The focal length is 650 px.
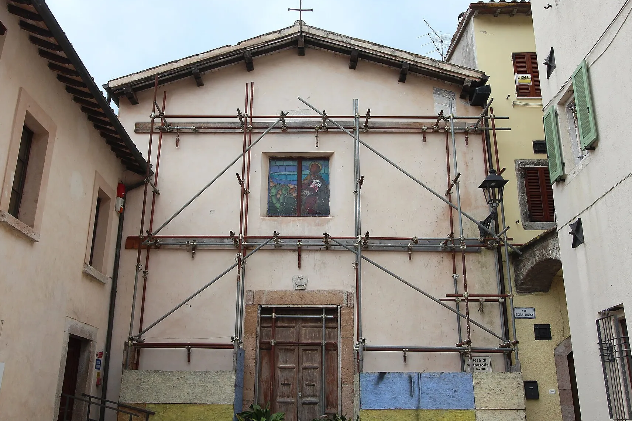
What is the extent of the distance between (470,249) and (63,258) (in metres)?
6.30

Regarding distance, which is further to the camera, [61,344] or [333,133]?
[333,133]

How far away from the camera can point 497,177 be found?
9.94m

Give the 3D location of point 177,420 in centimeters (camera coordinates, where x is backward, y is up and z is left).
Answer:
(-918, -298, 197)

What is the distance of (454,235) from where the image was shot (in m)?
10.9

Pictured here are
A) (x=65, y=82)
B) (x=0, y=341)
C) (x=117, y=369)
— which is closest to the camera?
(x=0, y=341)

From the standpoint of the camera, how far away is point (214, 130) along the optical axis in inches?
454

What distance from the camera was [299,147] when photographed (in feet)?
37.6

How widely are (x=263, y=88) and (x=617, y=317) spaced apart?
7.25m

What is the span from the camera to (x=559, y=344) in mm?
10216

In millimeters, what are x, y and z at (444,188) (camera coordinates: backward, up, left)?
(-11120, 379, -2187)

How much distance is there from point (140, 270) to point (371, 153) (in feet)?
14.4

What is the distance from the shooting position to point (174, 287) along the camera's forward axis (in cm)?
1062

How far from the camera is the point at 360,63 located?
12.0m

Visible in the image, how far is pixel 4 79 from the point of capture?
7.14 metres

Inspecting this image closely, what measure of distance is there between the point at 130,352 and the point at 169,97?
4.67m

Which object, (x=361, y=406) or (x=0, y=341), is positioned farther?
(x=361, y=406)

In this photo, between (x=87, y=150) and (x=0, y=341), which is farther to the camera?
(x=87, y=150)

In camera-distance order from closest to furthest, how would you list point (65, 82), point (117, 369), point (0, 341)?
point (0, 341), point (65, 82), point (117, 369)

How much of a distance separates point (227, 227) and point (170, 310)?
1659 millimetres

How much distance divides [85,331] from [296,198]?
160 inches

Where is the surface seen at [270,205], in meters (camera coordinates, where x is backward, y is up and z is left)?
(-11.30, 0.09, 0.80)

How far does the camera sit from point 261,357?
33.8 feet
